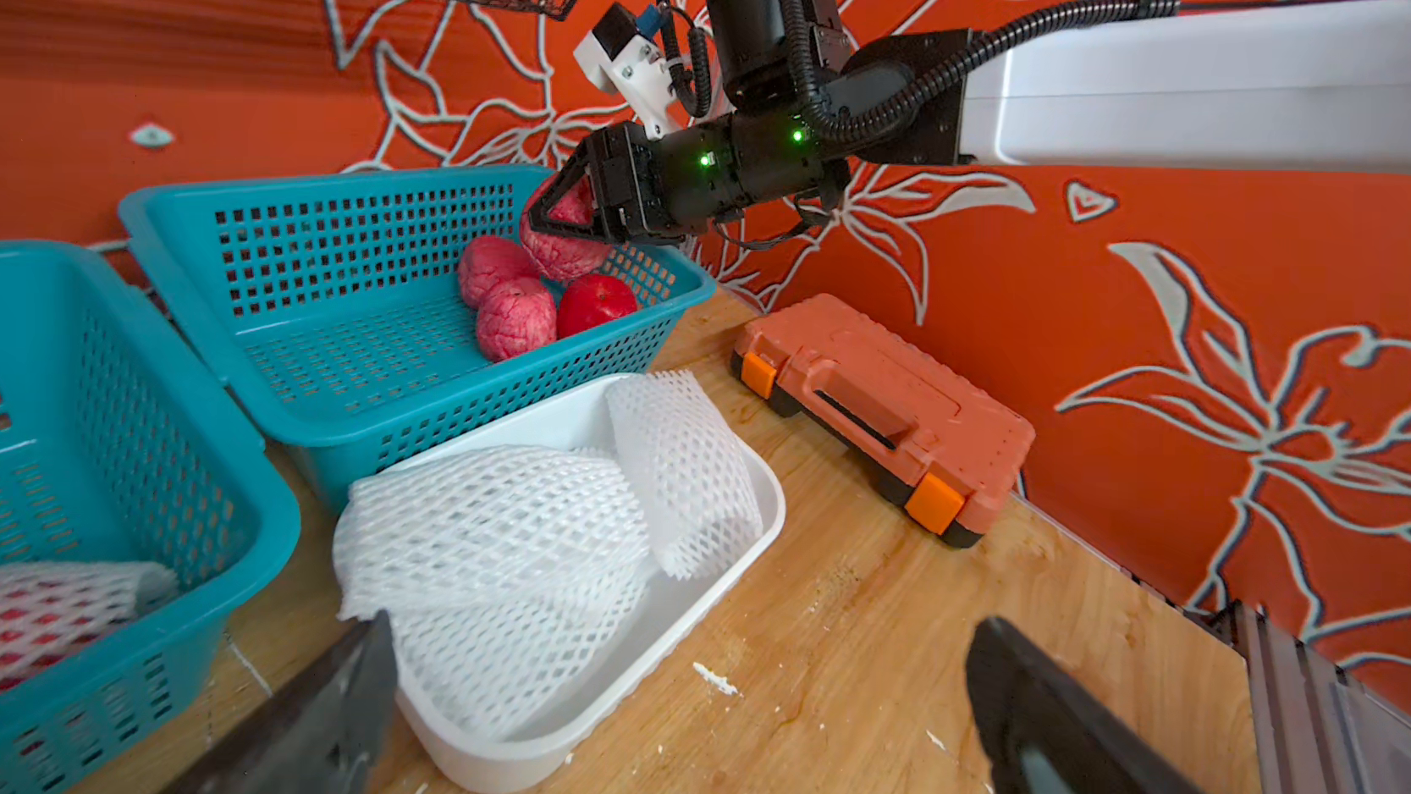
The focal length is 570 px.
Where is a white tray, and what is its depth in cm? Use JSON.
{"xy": [566, 422], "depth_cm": 39.6}
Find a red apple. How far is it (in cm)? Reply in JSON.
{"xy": [600, 300], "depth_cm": 50.7}
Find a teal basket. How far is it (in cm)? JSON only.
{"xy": [58, 440], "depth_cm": 32.5}
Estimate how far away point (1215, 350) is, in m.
0.516
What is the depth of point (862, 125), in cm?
29.8
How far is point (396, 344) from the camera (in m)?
0.480
